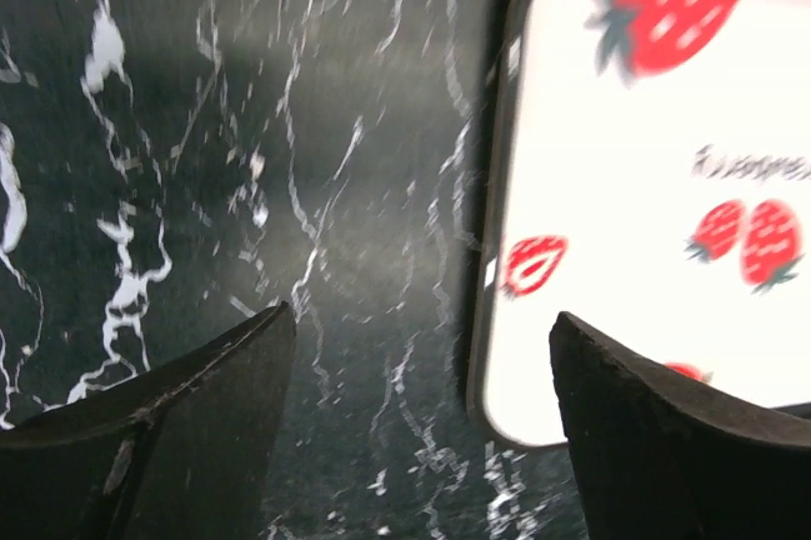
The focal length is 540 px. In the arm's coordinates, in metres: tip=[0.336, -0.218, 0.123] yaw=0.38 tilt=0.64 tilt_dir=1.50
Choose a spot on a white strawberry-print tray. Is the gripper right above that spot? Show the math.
White strawberry-print tray: pixel (729, 209)
Where the gripper would land: (351, 225)
Offset right in the picture ≈ 0.217 m
Offset up in the picture ≈ -0.006 m, after correcting for the viewing angle (in raw pixels, the point is above the landing spot)
Picture right, in the arm's axes = (cos(yaw), sin(yaw)) = (cos(0.38), sin(0.38)) = (0.929, 0.371)
Picture up, in the arm's axes = (-sin(yaw), cos(yaw)) = (-0.371, 0.929)
Move = offset right * picture right + offset up * picture up = 0.217 * (0.929, 0.371) + (-0.006) * (-0.371, 0.929) = (0.204, 0.075) m
Goal = tip + move = (0.336, -0.218) + (0.204, 0.075) = (0.540, -0.143) m
Distance to move = sqrt(0.204^2 + 0.075^2) = 0.217 m
Lined up (within 0.02 m)? 0.217 >= 0.02, so no
